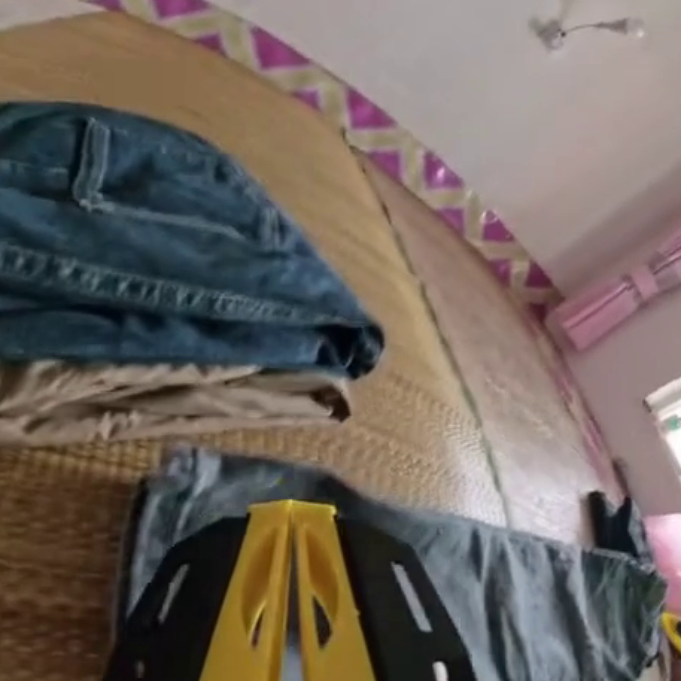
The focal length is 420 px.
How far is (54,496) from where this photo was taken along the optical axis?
155 millimetres

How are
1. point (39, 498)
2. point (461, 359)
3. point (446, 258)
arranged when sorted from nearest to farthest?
point (39, 498) < point (461, 359) < point (446, 258)

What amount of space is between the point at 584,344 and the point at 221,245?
208.2cm

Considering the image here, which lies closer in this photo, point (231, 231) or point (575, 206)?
point (231, 231)

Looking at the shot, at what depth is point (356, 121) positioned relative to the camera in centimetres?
150.3

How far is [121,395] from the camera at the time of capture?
202 millimetres

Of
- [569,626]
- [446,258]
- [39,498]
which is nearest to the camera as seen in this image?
[39,498]

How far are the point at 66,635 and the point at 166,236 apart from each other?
205 mm

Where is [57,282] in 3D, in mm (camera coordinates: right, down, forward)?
(-121, -34, 163)

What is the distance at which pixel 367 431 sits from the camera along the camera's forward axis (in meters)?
0.351

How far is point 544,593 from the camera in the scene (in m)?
0.397

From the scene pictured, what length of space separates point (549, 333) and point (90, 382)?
2.247 m

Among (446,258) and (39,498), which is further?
(446,258)

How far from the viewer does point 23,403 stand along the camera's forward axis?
152mm

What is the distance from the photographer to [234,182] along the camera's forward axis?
0.351 meters

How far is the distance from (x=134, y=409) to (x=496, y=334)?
3.300ft

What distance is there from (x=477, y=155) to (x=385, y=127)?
38.7 centimetres

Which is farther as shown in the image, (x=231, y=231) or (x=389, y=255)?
(x=389, y=255)

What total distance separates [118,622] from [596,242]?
7.679 feet

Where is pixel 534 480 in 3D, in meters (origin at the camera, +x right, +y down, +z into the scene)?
(0.321, 0.205, 0.622)

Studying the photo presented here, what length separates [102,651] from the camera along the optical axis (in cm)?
12.0

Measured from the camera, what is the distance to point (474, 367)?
72.7 centimetres

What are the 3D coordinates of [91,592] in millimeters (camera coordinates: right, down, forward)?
(-108, 100, 136)
